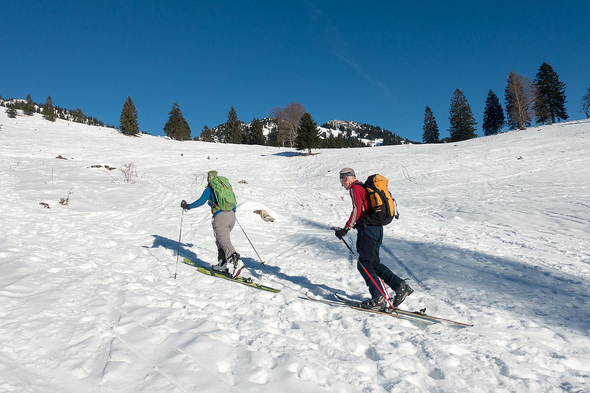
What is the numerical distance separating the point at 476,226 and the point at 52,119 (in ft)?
257

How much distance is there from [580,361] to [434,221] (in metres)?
7.89

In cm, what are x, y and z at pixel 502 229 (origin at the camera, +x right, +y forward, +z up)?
(670, 888, -107)

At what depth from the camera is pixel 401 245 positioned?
314 inches

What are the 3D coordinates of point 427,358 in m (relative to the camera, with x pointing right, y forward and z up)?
(1.52, 3.15, -1.86)

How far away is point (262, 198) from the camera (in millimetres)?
15359

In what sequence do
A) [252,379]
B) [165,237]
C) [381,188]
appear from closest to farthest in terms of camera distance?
[252,379] → [381,188] → [165,237]

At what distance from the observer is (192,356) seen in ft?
10.0

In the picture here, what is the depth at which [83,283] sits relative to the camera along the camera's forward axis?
15.6ft

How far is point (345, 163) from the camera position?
28469mm

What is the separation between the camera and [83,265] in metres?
5.62

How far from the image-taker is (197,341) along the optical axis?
3.32 m

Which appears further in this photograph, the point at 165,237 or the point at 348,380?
the point at 165,237

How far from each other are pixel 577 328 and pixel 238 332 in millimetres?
4499

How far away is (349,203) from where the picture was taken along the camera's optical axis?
14.3 metres

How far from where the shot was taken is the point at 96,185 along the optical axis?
1409 centimetres

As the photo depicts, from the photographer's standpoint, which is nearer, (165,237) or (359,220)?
(359,220)

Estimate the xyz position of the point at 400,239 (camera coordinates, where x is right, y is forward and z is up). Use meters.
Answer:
(3.30, 8.56, -1.34)

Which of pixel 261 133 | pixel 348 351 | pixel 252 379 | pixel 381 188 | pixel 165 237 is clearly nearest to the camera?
pixel 252 379

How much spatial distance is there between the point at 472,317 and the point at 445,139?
6937 cm

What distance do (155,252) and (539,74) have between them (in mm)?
67294

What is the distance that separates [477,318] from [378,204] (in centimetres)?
224
